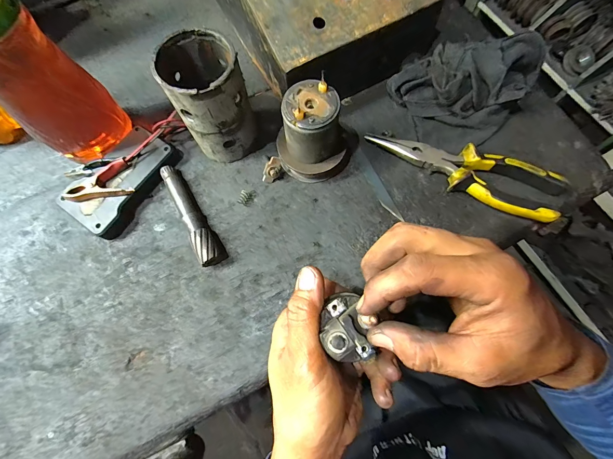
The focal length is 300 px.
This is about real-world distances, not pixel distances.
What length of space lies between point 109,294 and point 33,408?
0.115 metres

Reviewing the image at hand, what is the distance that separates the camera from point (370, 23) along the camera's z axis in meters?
0.286

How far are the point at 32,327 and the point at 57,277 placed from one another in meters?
0.051

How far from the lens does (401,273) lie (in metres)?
0.168

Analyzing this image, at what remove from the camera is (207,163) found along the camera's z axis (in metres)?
0.334

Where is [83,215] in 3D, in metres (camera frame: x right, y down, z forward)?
(-0.224, -0.014, 0.300)

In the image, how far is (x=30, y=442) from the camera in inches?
10.32

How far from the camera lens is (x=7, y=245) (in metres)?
0.314

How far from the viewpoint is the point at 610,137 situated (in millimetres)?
894

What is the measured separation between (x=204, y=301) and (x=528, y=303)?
257 millimetres

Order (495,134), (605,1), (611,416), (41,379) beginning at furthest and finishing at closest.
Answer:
(605,1) > (495,134) > (41,379) > (611,416)

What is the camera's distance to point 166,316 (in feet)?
0.950

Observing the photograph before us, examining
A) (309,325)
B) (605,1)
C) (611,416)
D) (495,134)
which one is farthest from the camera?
(605,1)

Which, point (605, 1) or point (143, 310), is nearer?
point (143, 310)

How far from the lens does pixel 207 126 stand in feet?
0.893

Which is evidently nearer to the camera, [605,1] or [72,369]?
[72,369]

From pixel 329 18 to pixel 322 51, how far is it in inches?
1.33

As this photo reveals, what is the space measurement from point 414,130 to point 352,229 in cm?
13.5

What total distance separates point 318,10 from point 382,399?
1.107 ft

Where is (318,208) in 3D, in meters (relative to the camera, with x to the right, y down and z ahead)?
(0.013, -0.022, 0.316)

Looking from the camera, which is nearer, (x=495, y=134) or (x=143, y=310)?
(x=143, y=310)

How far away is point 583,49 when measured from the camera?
35.20 inches

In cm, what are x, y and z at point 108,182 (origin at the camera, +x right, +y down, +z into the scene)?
(-20.3, -4.8, 30.6)
